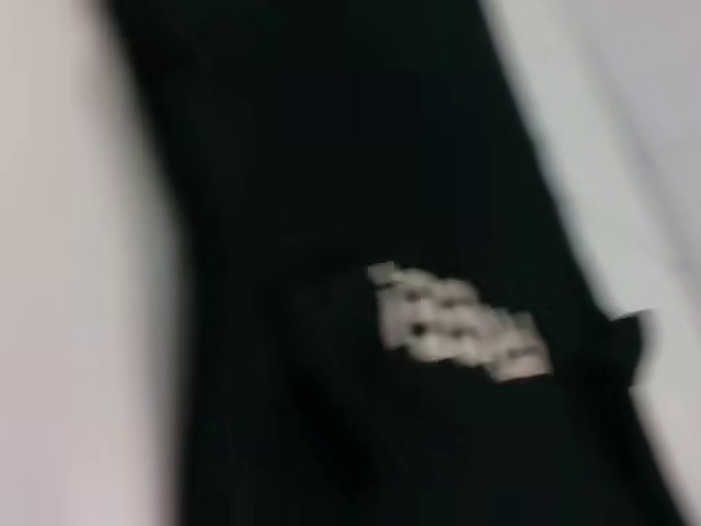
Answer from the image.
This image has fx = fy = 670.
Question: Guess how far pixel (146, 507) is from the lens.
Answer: Estimated at 21.6 cm.

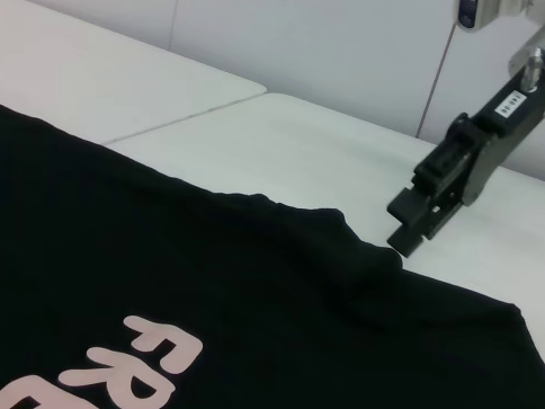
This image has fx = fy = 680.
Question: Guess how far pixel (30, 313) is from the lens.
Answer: Estimated at 36.0 cm.

